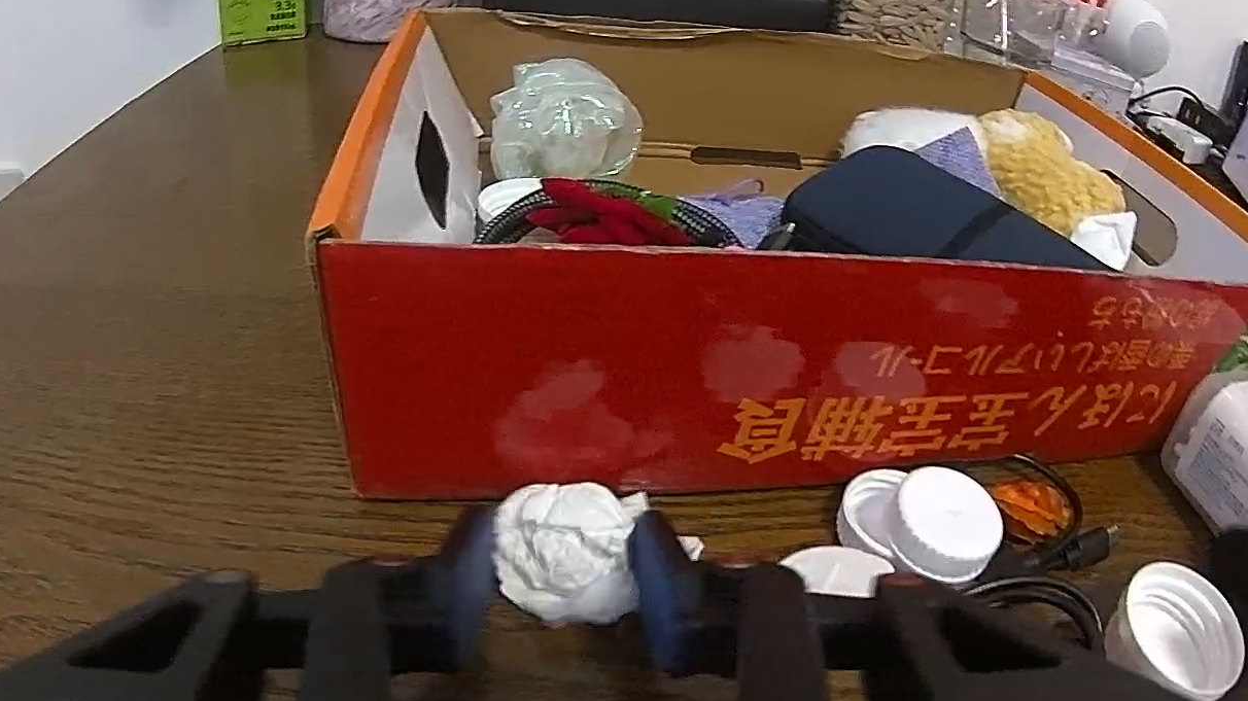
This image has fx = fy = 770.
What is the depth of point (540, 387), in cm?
16.1
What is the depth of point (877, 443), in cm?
18.2
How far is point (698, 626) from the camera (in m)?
0.096
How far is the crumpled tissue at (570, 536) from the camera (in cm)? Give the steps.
Real size ≈ 2.7 cm
Edges: (570, 484), (570, 623)
Apparent size = 623 - 484 = 139 px
Distance from the camera = focal length × real size / apparent size = 770 × 2.7 / 139 = 15.0 cm
